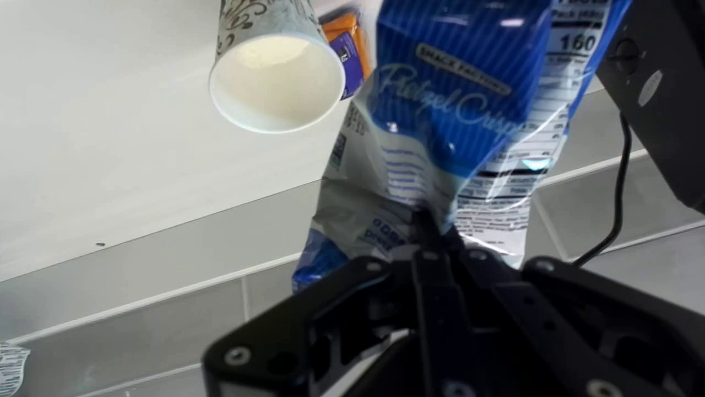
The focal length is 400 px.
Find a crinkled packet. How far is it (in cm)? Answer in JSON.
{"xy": [454, 130], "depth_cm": 12.6}
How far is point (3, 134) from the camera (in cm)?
39.5
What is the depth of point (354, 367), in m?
0.11
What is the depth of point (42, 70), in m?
0.34
